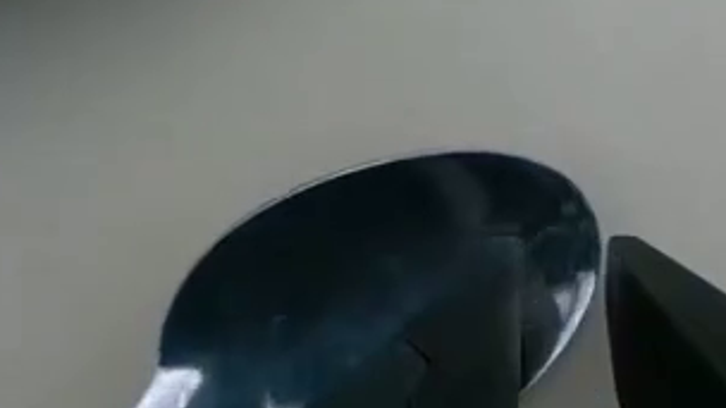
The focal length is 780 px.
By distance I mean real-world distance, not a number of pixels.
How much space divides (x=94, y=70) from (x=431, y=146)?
0.176ft

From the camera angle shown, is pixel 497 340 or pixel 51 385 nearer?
pixel 497 340

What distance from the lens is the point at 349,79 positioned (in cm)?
12.4

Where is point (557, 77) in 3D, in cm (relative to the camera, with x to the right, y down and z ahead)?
(3.2, -2.1, 12.2)

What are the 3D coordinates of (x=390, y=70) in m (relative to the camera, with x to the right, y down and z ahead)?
(0.005, -0.022, 0.124)

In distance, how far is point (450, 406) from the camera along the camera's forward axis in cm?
6.1

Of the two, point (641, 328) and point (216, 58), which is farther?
point (216, 58)

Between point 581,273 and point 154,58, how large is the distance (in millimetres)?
74

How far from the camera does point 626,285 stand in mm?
88

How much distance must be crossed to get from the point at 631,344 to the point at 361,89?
5.9 centimetres

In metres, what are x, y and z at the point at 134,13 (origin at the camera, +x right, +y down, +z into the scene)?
(-0.036, -0.031, 0.128)

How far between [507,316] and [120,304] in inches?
2.44

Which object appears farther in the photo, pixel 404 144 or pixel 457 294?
pixel 404 144

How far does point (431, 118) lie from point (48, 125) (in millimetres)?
58

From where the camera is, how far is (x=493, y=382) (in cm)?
6.8

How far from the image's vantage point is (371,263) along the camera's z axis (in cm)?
11.6

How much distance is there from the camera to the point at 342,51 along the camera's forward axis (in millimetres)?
125

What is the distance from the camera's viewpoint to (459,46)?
0.12 m

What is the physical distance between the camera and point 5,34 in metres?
0.13

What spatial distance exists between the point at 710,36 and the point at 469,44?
0.136 feet

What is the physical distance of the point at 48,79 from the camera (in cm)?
12.6
